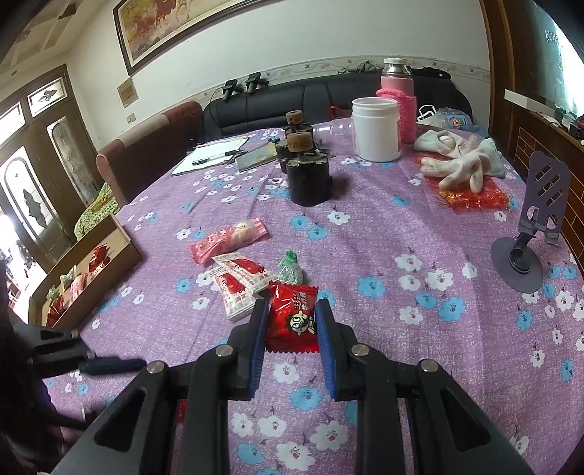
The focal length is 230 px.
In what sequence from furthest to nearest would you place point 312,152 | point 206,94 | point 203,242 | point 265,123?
point 206,94, point 265,123, point 312,152, point 203,242

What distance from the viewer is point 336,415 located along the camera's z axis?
0.405 feet

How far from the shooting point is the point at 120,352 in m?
0.187

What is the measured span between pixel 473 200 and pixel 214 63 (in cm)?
196.2

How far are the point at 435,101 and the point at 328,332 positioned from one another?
150.5cm

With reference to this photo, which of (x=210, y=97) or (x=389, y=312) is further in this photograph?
(x=210, y=97)

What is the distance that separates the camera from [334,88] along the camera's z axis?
3.847ft

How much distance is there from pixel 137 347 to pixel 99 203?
2.556 m

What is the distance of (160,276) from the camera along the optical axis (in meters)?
0.270

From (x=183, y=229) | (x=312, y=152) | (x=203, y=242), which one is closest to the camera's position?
(x=203, y=242)

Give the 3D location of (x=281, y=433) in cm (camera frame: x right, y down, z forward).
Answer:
(-0.7, 13.8, 11.9)

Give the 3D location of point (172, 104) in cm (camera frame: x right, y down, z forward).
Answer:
(-113.0, -126.6, 169.9)

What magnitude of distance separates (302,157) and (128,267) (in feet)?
1.024

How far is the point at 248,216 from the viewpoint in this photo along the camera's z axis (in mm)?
317

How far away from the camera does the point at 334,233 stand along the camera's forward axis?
0.258 m

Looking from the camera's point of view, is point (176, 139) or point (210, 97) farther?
point (210, 97)

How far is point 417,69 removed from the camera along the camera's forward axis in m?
0.997

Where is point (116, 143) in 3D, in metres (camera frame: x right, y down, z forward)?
(-1.084, -0.596, 1.031)

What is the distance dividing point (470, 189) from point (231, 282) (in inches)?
13.36

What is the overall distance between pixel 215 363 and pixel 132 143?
5.204 feet

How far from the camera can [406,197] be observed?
0.266m

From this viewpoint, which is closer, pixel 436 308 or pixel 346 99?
pixel 436 308

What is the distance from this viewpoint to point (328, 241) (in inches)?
9.98
